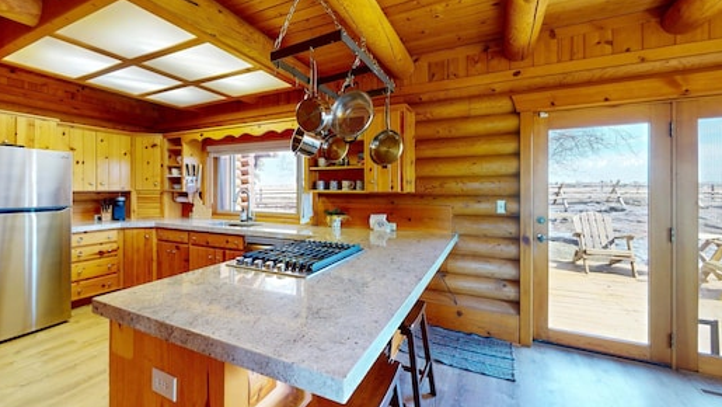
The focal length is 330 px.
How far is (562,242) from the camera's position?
2983 mm

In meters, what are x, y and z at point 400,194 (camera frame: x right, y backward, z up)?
(0.39, -3.47, 0.10)

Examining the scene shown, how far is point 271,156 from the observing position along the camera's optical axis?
4268 mm

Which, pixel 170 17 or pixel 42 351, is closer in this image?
pixel 170 17

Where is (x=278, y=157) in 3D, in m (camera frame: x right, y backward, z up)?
(-1.12, -4.22, 0.61)

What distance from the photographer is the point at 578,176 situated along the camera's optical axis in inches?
115

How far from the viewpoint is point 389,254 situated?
6.91 feet

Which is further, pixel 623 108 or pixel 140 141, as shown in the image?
pixel 140 141

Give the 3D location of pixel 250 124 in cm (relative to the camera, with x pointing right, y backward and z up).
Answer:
(-136, -380, 96)

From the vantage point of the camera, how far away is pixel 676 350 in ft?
8.90

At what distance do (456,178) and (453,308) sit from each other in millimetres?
1236

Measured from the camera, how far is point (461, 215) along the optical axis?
3.28m

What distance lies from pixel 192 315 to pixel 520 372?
246 centimetres

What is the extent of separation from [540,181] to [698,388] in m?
1.67

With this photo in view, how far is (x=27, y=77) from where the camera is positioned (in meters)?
3.23

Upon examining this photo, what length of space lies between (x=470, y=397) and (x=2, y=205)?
3967 mm

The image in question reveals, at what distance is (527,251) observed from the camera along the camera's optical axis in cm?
303

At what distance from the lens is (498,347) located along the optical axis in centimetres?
296

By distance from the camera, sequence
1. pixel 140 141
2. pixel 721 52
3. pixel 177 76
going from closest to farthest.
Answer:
1. pixel 721 52
2. pixel 177 76
3. pixel 140 141

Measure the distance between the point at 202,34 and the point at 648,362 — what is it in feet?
13.4

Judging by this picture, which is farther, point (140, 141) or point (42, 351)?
point (140, 141)

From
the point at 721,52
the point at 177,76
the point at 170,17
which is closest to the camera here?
the point at 170,17

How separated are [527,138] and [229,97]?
3124 mm
